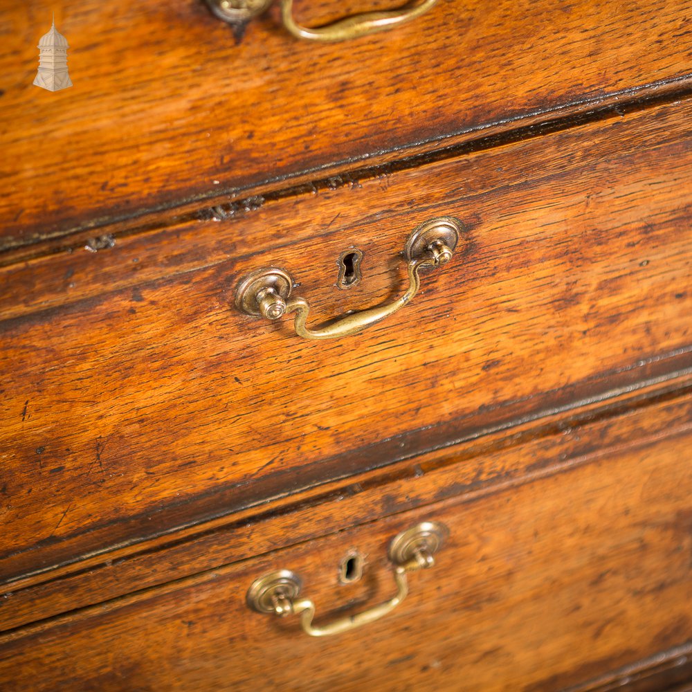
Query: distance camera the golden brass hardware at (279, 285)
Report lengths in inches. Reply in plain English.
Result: The golden brass hardware at (279, 285) sits about 23.0in away.
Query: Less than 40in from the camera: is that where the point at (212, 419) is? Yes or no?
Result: yes
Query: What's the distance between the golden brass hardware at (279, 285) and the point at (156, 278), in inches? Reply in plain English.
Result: They're about 2.4in apart.
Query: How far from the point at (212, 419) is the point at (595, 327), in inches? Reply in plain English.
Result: My estimate is 8.9in.
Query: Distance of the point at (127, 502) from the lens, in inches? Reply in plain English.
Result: Somewhere near 25.1in.
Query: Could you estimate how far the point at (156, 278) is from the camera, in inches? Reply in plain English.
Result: 22.0in from the camera.
